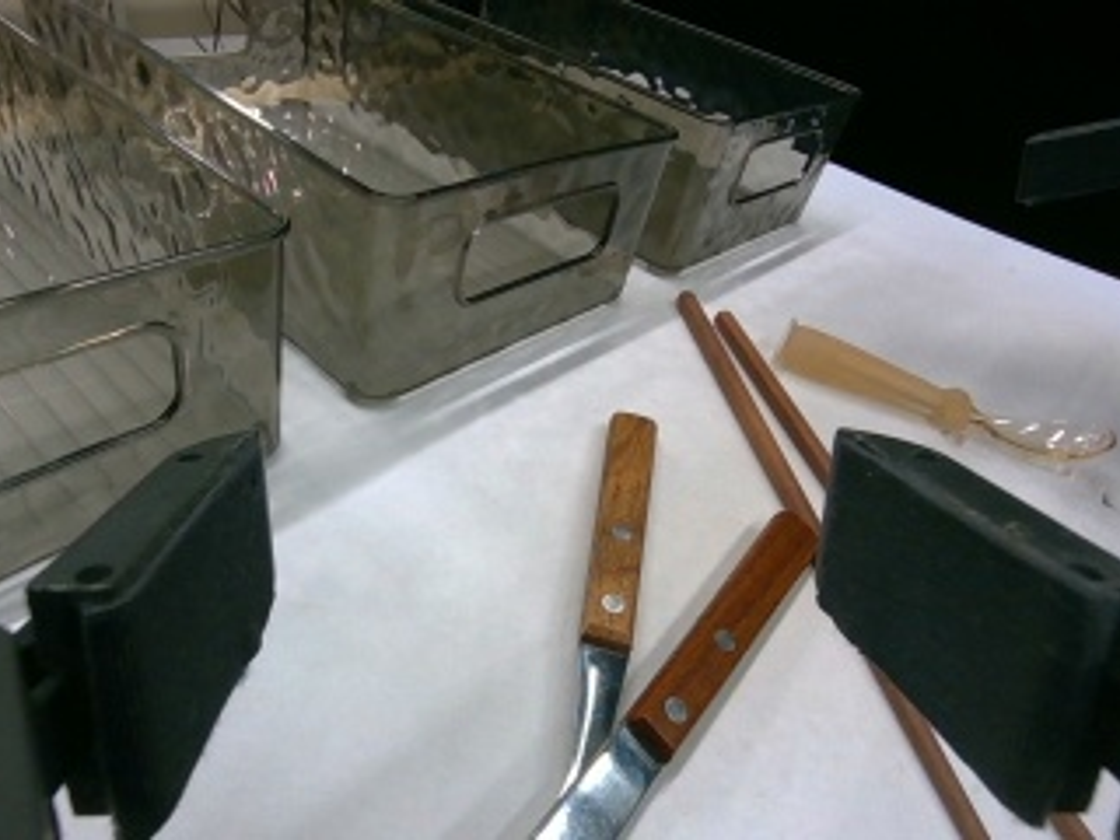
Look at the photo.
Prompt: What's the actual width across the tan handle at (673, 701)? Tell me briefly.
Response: For the tan handle at (673, 701), the width is 15 mm.

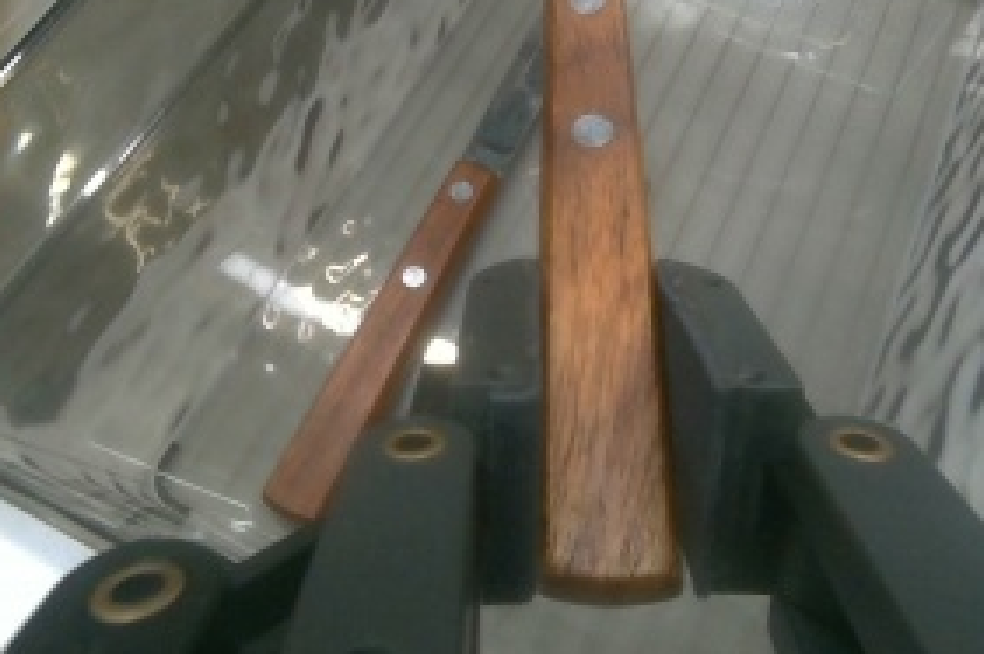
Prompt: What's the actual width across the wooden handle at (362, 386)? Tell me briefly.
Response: For the wooden handle at (362, 386), the width is 14 mm.

